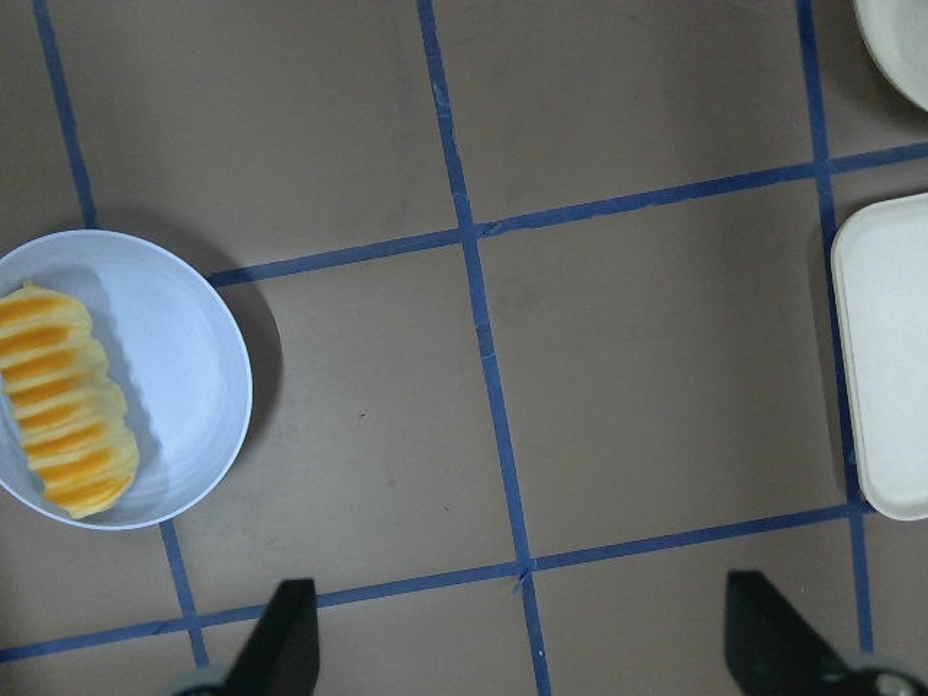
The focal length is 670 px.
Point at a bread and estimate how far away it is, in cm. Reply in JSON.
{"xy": [60, 399], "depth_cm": 42.3}
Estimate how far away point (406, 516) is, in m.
0.479
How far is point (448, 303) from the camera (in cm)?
45.7
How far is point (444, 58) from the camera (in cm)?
43.5
